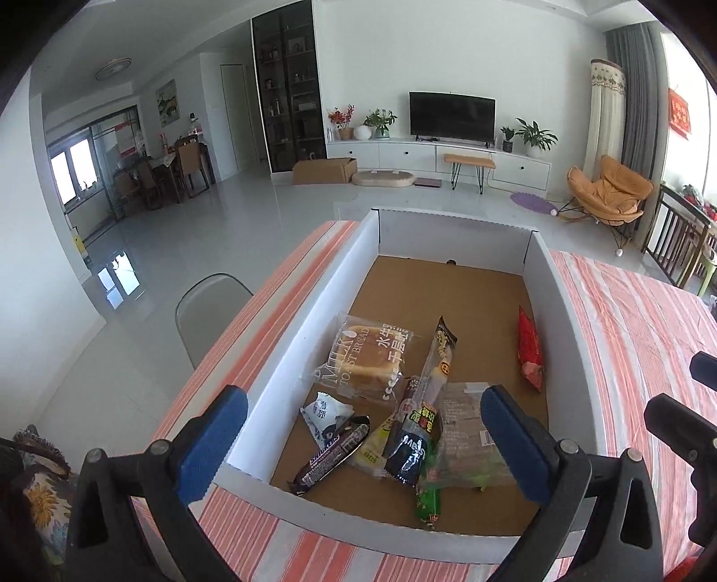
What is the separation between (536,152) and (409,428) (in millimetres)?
2943

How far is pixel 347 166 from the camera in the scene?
8.105ft

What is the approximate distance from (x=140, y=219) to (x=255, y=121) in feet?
7.567

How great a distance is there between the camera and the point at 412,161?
8.073 feet

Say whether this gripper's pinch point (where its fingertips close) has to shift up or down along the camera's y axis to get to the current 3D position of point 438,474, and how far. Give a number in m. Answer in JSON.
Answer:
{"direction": "down", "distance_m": 0.114}

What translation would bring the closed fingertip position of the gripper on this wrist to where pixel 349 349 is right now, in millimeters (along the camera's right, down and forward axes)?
(-13, 11, 167)

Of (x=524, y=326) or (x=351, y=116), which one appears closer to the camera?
(x=524, y=326)

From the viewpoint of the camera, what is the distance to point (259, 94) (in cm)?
235.3

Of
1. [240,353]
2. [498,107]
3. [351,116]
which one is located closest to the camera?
[240,353]

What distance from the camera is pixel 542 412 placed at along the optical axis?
25.9 cm

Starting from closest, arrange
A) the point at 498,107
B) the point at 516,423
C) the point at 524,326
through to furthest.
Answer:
the point at 516,423 < the point at 524,326 < the point at 498,107

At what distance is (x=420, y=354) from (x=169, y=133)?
505.5 centimetres

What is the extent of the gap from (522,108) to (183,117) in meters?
4.506

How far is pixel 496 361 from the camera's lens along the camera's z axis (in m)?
0.322

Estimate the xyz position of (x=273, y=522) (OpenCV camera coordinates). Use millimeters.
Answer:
(-84, 203, 191)

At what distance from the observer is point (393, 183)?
2.384 meters

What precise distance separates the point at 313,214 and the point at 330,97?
4.901 ft

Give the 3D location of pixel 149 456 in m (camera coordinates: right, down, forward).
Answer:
(-0.060, 0.042, 0.052)

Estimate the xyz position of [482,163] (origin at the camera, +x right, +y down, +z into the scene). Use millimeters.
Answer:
(1095, -1310, 2089)

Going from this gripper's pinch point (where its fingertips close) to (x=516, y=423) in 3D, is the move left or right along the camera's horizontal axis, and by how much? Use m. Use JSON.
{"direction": "right", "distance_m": 0.051}

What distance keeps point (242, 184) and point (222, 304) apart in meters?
3.154

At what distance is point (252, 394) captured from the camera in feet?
0.701

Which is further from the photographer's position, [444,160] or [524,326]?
[444,160]

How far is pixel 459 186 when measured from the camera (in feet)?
7.736

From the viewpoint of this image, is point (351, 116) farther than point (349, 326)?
Yes

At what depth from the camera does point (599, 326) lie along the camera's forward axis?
0.341 m

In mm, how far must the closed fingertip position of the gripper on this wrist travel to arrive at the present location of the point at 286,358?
138
